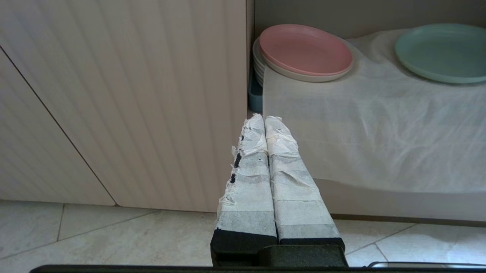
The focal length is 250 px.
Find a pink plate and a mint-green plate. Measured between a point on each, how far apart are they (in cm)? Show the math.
Pink plate: pixel (306, 50), depth ~ 53.7 cm
Mint-green plate: pixel (441, 48), depth ~ 53.7 cm
Offset across the image ~ 29.6 cm
Depth offset = 53.7 - 53.7 = 0.0 cm
Straight-line distance = sqrt(offset across the image**2 + depth offset**2) = sqrt(29.6**2 + 0.0**2) = 29.6 cm
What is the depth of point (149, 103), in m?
0.448
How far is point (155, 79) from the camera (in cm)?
41.2
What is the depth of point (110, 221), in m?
0.730
